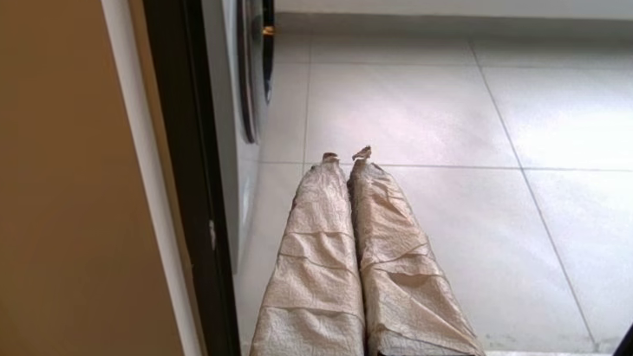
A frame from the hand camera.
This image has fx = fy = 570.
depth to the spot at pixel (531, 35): 85.6 inches
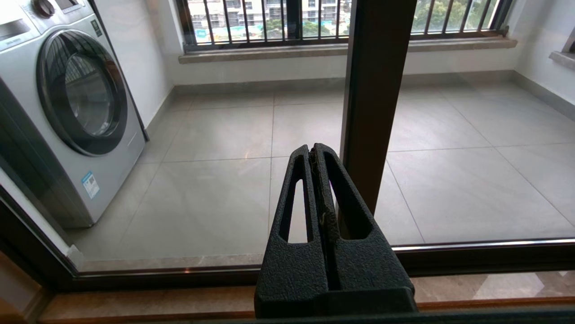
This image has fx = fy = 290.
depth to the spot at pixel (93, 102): 45.7 inches
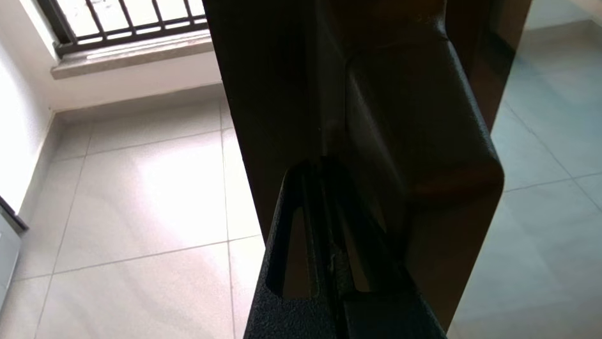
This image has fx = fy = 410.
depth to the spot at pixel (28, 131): 67.0 inches
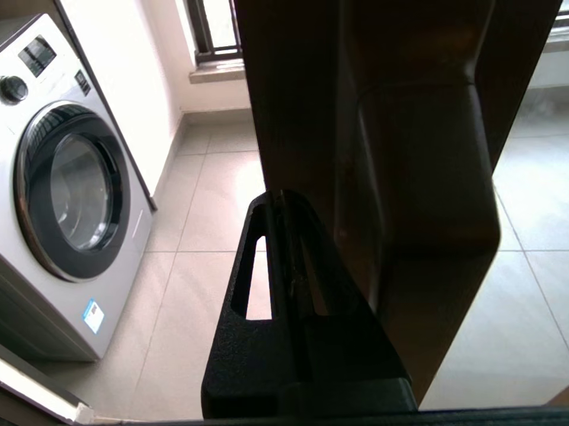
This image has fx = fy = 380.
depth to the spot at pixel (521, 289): 48.9 inches
